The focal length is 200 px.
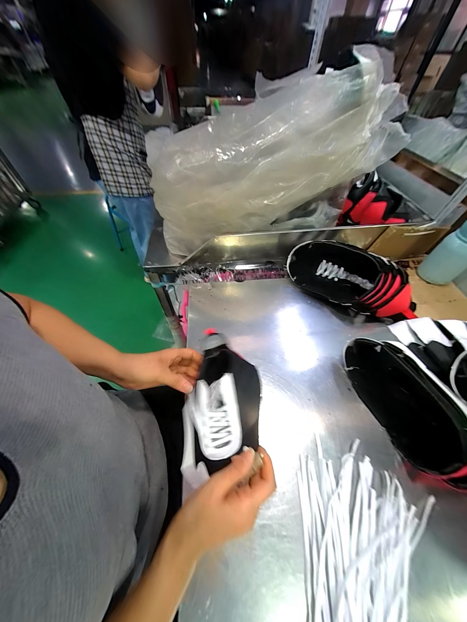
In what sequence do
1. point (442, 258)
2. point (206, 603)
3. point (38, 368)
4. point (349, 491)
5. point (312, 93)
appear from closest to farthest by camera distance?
point (38, 368) → point (206, 603) → point (349, 491) → point (312, 93) → point (442, 258)

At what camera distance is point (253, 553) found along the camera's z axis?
26.3cm

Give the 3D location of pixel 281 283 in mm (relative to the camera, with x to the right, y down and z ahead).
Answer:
(130, -74, 553)

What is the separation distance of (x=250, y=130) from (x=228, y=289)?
1.064 feet

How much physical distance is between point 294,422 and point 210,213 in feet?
1.473

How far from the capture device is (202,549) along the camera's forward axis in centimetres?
21.1

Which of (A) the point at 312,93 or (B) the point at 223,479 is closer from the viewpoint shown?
(B) the point at 223,479

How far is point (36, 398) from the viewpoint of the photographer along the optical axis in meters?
0.178

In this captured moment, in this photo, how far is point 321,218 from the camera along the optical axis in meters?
0.584

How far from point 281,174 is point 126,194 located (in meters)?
0.931

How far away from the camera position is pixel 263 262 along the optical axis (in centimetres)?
58.8

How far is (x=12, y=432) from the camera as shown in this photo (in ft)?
0.512

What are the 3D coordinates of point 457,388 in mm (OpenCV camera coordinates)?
(308, 107, 280)

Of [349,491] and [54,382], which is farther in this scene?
[349,491]

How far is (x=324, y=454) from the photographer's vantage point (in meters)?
0.321

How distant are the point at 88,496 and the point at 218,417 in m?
0.167

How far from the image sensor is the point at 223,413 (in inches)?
12.17

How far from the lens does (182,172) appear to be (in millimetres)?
430

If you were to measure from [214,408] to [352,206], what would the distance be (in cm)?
74.0

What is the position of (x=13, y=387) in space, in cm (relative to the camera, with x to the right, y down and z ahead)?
(-18.4, 6.4, 17.2)

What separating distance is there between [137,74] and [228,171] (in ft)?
2.507

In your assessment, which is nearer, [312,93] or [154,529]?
[154,529]

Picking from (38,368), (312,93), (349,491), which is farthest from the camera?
(312,93)
